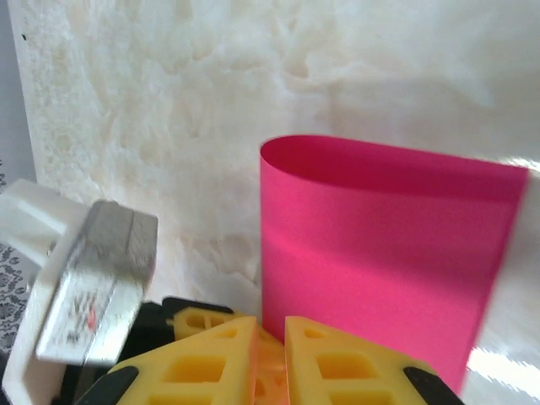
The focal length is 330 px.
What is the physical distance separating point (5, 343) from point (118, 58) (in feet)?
2.039

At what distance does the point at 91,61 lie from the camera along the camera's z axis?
300mm

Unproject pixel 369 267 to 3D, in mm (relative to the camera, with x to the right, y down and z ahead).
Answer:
(40, 24, 132)

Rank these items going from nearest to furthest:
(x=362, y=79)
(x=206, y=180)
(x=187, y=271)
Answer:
1. (x=362, y=79)
2. (x=206, y=180)
3. (x=187, y=271)

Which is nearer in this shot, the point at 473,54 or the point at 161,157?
the point at 473,54

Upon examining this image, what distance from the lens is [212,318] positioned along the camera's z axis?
0.169m

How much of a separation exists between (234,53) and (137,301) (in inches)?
5.14

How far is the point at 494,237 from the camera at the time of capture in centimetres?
10.1

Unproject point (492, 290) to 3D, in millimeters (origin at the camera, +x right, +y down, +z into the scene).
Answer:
(70, 27, 104)

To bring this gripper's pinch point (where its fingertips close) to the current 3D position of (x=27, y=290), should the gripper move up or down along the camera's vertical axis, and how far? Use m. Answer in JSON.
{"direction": "down", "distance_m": 0.121}

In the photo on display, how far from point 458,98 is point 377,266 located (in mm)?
65

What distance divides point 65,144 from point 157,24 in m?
0.256

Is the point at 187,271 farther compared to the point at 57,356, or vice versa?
the point at 187,271

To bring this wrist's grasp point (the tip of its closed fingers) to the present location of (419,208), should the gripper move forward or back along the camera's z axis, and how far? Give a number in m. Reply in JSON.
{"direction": "forward", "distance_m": 0.018}

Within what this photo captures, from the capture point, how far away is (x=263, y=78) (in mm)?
157

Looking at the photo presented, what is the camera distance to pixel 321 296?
0.152 metres

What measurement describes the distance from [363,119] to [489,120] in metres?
0.042

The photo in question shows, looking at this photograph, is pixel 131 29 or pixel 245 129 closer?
pixel 245 129

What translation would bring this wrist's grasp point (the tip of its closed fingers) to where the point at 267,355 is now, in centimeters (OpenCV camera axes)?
(-0.2, 3.9, 7.1)

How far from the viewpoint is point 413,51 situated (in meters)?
0.109

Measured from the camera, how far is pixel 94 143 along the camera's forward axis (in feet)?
1.076

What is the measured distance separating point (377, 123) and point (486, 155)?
0.123ft

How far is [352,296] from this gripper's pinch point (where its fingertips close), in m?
0.058

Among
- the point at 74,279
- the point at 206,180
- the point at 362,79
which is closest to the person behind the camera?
the point at 74,279

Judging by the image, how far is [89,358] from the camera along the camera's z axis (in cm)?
9.3

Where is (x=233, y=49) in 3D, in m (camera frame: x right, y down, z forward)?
(-0.019, -0.080, 0.168)

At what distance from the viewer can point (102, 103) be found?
297 mm
